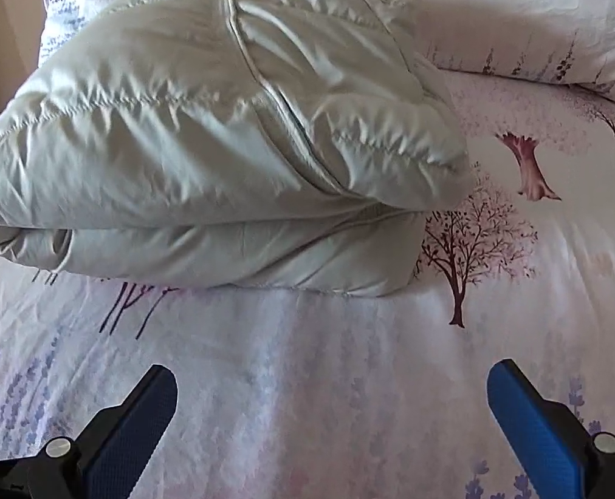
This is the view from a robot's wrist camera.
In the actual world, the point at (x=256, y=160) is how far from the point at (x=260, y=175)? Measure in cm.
Roughly 0.6 centimeters
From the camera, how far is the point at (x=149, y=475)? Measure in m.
Roughly 0.143 meters
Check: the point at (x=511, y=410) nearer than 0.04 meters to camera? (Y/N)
N
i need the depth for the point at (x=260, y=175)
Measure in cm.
Roughly 13.2 centimeters
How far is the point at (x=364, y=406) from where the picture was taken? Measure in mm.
Roughly 163 millimeters
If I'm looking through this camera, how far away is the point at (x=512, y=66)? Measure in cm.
Roughly 38.2 centimeters
